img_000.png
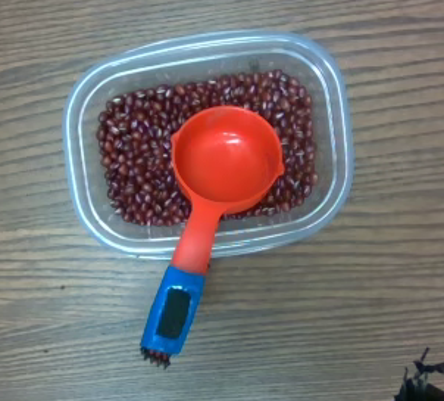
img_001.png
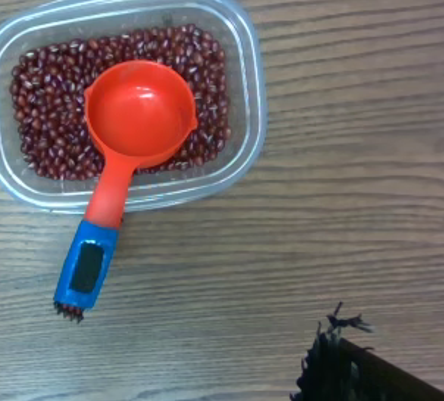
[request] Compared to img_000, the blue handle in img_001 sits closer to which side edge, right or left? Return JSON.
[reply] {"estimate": "left"}
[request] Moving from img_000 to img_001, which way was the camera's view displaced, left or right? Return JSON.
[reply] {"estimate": "right"}
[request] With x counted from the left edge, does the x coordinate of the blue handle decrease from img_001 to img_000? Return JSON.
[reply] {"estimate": "no"}
